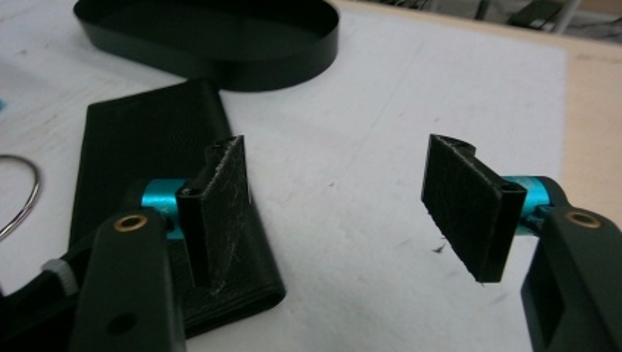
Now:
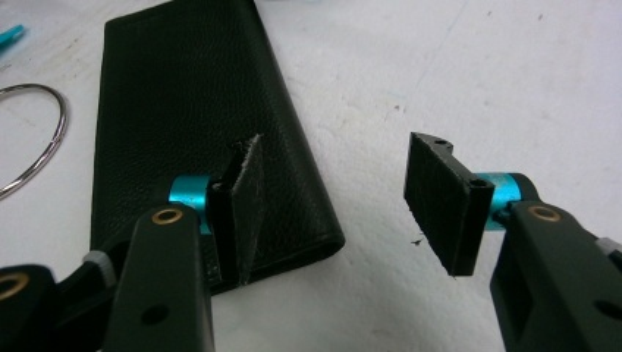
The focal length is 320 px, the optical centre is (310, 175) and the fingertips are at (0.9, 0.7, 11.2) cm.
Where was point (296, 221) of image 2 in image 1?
[247, 273]
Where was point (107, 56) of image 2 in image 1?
[89, 134]
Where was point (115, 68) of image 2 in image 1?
[95, 144]
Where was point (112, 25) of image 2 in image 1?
[94, 108]
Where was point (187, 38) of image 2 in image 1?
[162, 123]
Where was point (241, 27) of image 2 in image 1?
[209, 116]
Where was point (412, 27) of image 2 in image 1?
[345, 122]
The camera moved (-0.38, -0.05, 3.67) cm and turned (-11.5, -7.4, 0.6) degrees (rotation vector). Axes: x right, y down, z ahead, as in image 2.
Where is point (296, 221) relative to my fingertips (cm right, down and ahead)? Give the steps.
Same point in image 1: (247, 273)
Lens distortion: small, but there's too little parallax to triangulate reliably
Depth by eye ≈ 11.5 cm
Right of the camera = (x − centre x) × depth ÷ focal length = (296 − 310) × 11.5 ÷ 320 = -0.5 cm
Down from the camera = (y − centre y) × depth ÷ focal length = (221 − 175) × 11.5 ÷ 320 = 1.7 cm
From the fingertips = (right, down, depth) − fingertips = (-0.5, 1.7, 11.5) − (0.9, 0.7, 11.2) = (-1.4, 1.0, 0.3) cm
Between the fingers? maybe
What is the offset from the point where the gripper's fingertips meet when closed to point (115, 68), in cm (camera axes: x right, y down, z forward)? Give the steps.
Same point in image 1: (95, 144)
Lens distortion: small
With the camera's turn undone = (95, 144) rotated by (11.5, 7.4, -0.6) degrees = (143, 84)
Shift in x = 143 − 115 = 28 px
Pixels from centre = 143 − 310 = -167 px
Depth = (focal length × move right − pixels from centre × move ahead) ÷ shift = (320 × (-0.38) − (-167) × 3.67) ÷ 28 = (-121.6 − (-612.89)) ÷ 28 = 491.29 ÷ 28 = 17.5 cm
Right of the camera = (x − centre x) × depth ÷ focal length = (115 − 310) × 17.5 ÷ 320 = -10.7 cm
Down from the camera = (y − centre y) × depth ÷ focal length = (68 − 175) × 17.5 ÷ 320 = -5.9 cm
From the fingertips = (right, down, depth) − fingertips = (-10.7, -5.9, 17.5) − (0.9, 0.7, 11.2) = (-11.6, -6.6, 6.3) cm
Between the fingers? no
